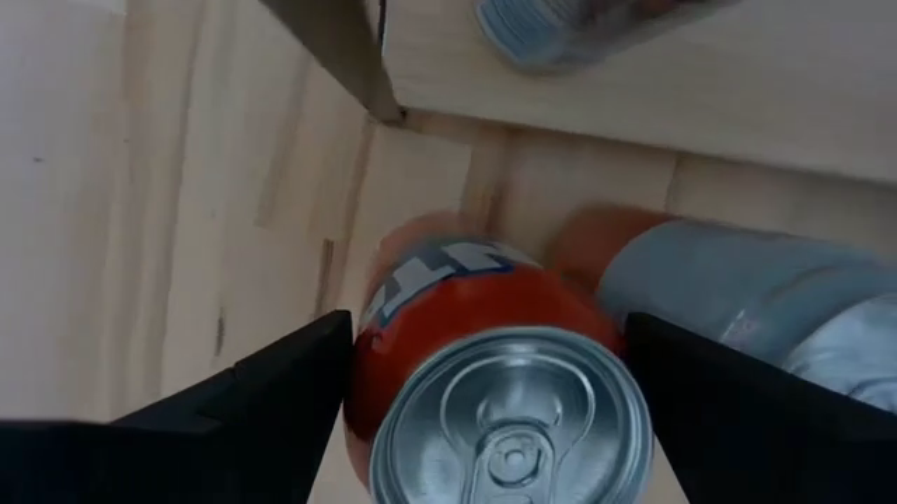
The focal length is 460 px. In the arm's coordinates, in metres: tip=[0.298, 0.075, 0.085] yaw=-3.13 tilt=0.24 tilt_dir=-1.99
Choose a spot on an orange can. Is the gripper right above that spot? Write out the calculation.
Orange can: at (489, 406)
Spot straight below the gripper: (493, 335)
Error right in the image: about -0.006 m
Error up in the image: about -0.005 m
Image right, in the arm's axes = (cos(yaw), sin(yaw)) = (cos(-3.13), sin(-3.13)) = (-1.000, -0.012)
Image up, in the arm's axes = (-sin(yaw), cos(yaw)) = (0.012, -1.000)
Move = error right * image right + error up * image up = -0.006 * (-1.000, -0.012) + (-0.005) * (0.012, -1.000) = (0.006, 0.005) m
Goal = tip + move = (0.298, 0.075) + (0.006, 0.005) = (0.304, 0.080) m
Length of the move = sqrt(0.006^2 + 0.005^2) = 0.008 m
Lined up (within 0.02 m)? 0.008 < 0.02, so yes
